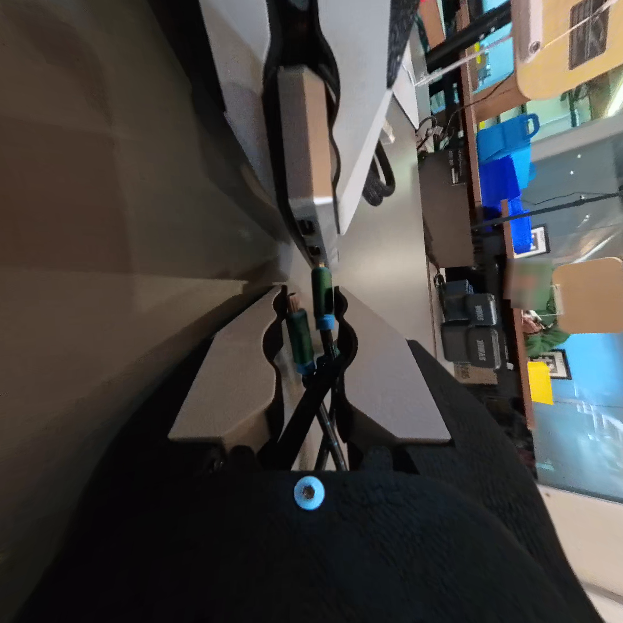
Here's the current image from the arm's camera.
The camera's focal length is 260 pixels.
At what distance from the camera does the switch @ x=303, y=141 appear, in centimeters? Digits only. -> 7.2
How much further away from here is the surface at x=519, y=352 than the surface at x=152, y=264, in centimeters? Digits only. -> 125.1
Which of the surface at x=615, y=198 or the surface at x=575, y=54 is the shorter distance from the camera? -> surface at x=575, y=54
